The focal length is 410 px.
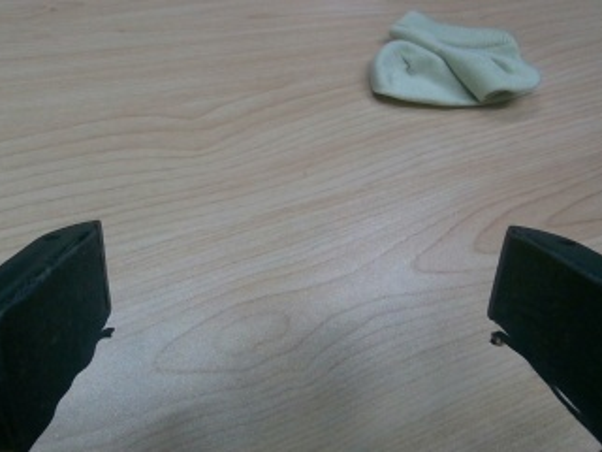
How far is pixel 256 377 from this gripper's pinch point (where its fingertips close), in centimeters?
4.1

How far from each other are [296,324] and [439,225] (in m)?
0.077

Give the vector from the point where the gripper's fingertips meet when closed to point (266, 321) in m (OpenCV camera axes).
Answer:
(-0.010, 0.024, 0.021)

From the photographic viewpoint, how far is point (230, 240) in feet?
0.509

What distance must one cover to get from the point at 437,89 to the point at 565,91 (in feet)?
0.277

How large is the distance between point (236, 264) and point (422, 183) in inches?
3.73

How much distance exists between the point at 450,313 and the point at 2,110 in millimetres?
225

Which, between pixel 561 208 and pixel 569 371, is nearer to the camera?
pixel 569 371

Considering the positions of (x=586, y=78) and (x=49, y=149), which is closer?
(x=49, y=149)

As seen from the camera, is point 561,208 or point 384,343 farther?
point 561,208

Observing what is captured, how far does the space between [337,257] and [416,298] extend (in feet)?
0.103

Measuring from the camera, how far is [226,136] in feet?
0.645

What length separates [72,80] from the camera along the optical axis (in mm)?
216

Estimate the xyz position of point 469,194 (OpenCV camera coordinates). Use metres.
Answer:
(0.074, -0.014, 0.189)

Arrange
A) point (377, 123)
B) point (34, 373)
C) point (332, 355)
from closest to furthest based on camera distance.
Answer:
point (34, 373) → point (332, 355) → point (377, 123)

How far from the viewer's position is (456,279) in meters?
0.156

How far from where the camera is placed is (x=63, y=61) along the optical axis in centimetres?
22.9

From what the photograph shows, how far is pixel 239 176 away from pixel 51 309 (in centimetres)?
12.1

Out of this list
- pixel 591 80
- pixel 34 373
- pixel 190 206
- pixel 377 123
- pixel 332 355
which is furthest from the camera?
pixel 591 80

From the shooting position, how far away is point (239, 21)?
0.934 ft

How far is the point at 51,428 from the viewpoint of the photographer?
0.104 m

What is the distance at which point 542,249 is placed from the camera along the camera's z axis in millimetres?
83

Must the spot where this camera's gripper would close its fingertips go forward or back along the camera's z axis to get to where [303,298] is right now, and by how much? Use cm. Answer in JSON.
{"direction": "forward", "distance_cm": 2.8}

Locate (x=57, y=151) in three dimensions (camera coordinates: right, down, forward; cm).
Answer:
(-11.2, -3.4, 17.7)

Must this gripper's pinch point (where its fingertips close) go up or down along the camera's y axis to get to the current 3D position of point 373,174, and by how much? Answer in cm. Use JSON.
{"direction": "up", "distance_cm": 3.1}

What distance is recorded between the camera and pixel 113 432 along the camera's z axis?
0.349 feet

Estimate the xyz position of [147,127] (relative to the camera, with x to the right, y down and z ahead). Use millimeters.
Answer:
(-76, -49, 195)
